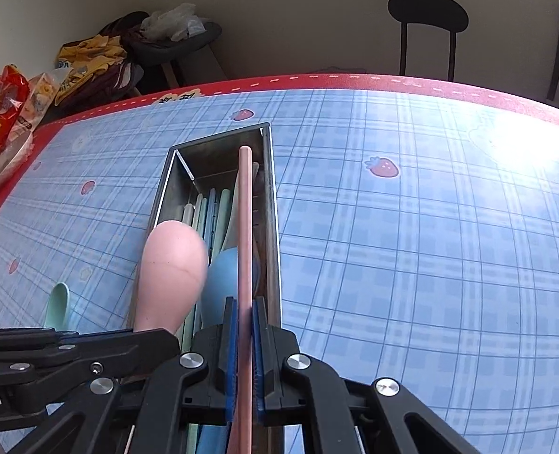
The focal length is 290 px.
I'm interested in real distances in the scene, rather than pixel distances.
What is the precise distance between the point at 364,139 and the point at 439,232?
0.12m

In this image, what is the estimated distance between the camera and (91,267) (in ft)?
0.79

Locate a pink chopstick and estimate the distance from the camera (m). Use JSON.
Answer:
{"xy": [244, 218], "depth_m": 0.143}

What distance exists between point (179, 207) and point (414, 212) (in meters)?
0.19

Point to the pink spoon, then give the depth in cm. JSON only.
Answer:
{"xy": [173, 274], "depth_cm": 12.8}

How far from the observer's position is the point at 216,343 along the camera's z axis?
3.51 inches

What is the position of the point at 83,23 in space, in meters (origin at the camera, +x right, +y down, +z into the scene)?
(-0.722, -0.805, 0.717)

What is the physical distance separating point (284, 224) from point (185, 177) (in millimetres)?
104

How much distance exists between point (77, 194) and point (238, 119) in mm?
236

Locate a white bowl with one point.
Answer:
(4,162)

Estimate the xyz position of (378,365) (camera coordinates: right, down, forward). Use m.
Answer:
(0.061, 0.081, 0.151)

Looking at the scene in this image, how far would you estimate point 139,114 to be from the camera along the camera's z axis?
0.41 meters

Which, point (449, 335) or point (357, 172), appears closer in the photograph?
point (449, 335)

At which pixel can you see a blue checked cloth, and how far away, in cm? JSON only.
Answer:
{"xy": [433, 246], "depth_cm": 18.7}

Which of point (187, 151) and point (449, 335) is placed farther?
point (187, 151)

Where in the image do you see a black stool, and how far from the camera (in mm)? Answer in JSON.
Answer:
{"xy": [428, 18], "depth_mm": 590}

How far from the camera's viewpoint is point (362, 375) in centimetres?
15.0

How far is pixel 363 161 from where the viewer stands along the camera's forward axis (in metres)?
0.25

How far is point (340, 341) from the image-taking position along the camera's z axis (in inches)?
6.50

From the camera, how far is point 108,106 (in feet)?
1.58

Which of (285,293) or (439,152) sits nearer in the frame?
(285,293)

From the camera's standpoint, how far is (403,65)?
0.73 meters
